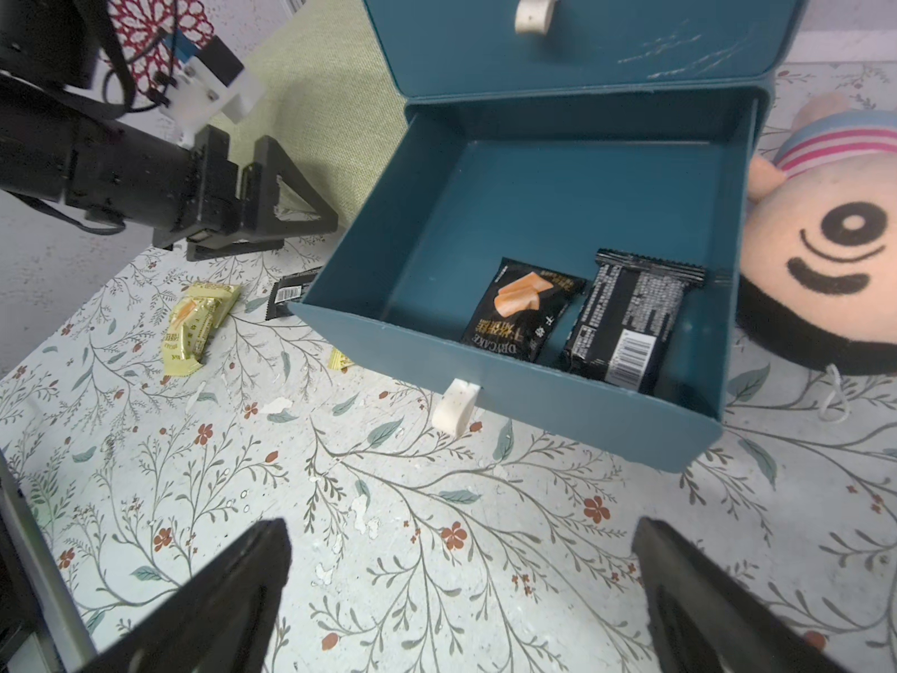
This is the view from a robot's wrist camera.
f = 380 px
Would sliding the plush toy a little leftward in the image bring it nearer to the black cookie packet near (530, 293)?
Yes
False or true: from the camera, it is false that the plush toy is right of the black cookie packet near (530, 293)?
False
